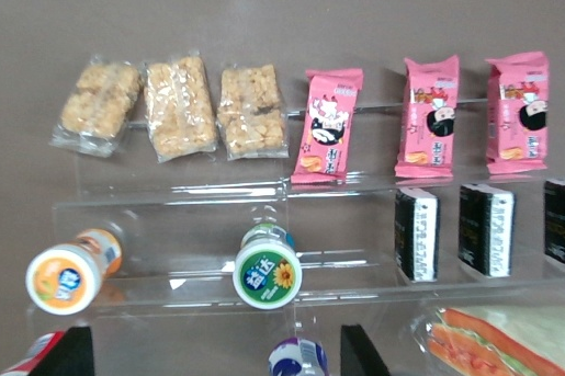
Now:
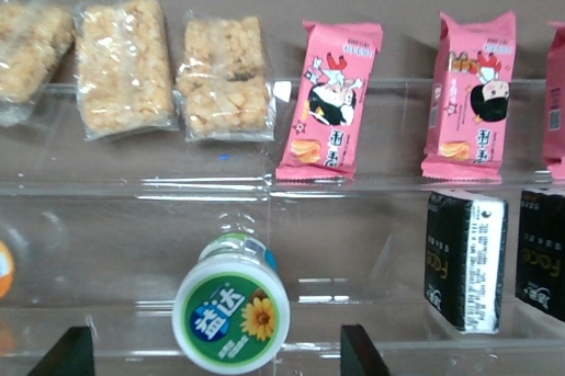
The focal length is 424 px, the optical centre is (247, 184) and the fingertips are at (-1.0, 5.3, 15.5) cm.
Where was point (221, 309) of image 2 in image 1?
[261, 271]
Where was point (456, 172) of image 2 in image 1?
[420, 172]
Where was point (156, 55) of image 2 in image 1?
[202, 99]
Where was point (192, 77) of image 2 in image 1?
[228, 114]
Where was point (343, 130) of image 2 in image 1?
[337, 148]
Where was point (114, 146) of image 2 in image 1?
[175, 164]
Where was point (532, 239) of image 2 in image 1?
[464, 219]
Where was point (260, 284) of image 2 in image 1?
[283, 255]
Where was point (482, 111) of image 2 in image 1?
[435, 129]
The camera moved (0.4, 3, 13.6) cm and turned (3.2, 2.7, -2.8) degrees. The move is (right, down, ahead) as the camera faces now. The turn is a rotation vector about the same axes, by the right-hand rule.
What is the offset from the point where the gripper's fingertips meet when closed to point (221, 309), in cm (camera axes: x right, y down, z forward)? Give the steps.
In image 1: (261, 271)
Lens distortion: small, but the point shifts too little to triangulate reliably
Depth by eye: about 19.6 cm
Right of the camera = (x - centre x) * depth / focal length = (221 - 247) * 19.6 / 424 = -1.2 cm
Down from the camera = (y - centre y) * depth / focal length = (309 - 184) * 19.6 / 424 = 5.8 cm
Offset = (right, down, depth) - fingertips = (-1.2, 5.8, 19.6) - (-1.0, 5.3, 15.5) = (-0.2, 0.5, 4.1) cm
Between the fingers? no
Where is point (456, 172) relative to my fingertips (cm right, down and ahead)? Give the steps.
In image 1: (420, 172)
Lens distortion: small
With the camera's turn undone = (420, 172) rotated by (-3.2, -2.7, 2.8) degrees = (397, 204)
Shift in x = 397 - 456 = -59 px
Pixels from centre = 397 - 247 = 150 px
Depth = (focal length * move right - pixels from centre * move ahead) / shift = (424 * 0.4 - 150 * 13.6) / (-59) = (169.6 - 2040) / (-59) = -1870.4 / (-59) = 31.7 cm
Right of the camera: about 15.8 cm
Down from the camera: about -0.9 cm
Offset = (right, down, depth) - fingertips = (15.8, -0.9, 31.7) - (-1.0, 5.3, 15.5) = (16.8, -6.2, 16.2) cm
Between the fingers? no
